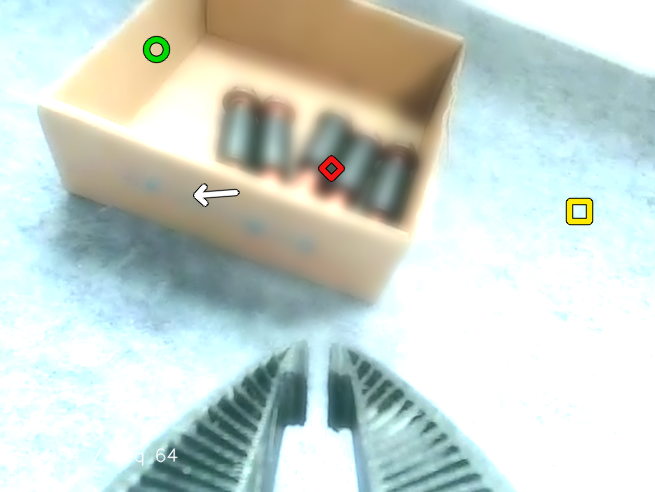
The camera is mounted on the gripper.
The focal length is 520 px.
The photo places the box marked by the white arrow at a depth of 215 mm.
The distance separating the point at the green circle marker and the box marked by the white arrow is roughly 108 mm.
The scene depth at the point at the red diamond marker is 266 mm.
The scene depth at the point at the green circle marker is 278 mm.
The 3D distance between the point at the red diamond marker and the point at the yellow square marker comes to 149 mm.
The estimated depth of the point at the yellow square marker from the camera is 300 mm.
